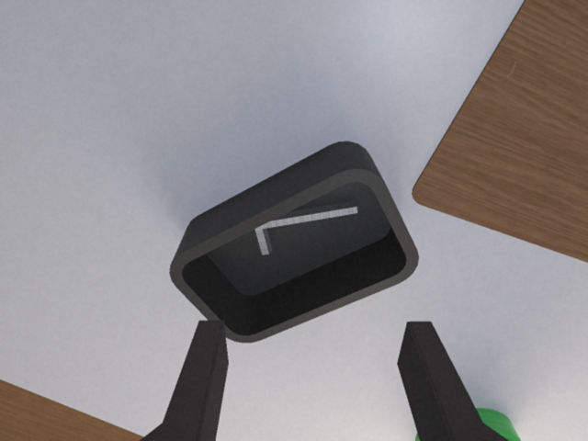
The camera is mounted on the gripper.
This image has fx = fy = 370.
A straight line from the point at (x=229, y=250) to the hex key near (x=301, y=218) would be 53 mm long.
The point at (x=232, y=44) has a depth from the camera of 171 mm.
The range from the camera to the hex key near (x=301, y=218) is 209 mm.
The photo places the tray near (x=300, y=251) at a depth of 229 mm.
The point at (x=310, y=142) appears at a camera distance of 196 mm.
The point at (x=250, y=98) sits 184 mm from the camera.
